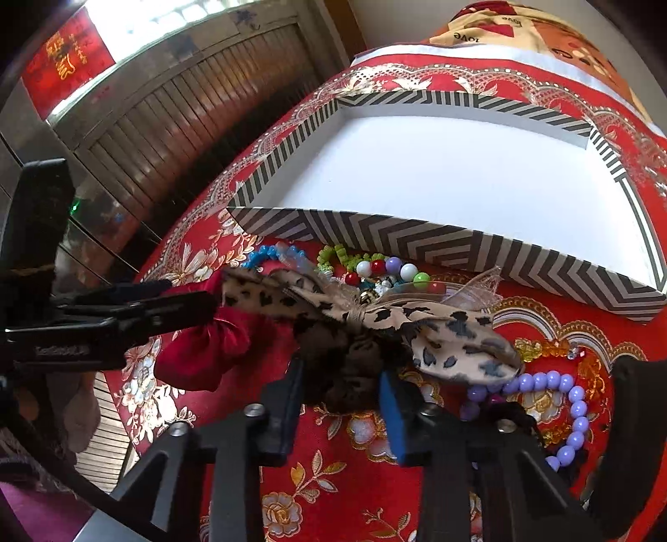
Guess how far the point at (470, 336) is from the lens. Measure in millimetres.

83 mm

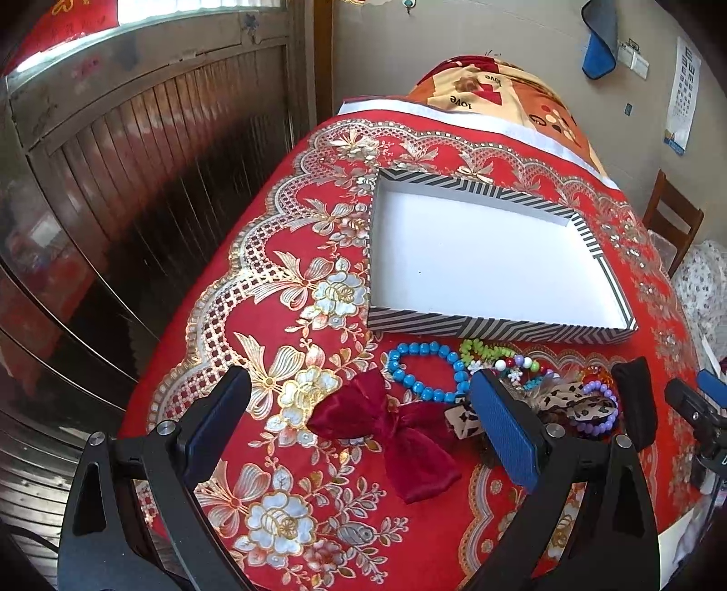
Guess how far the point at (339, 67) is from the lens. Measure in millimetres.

656 mm

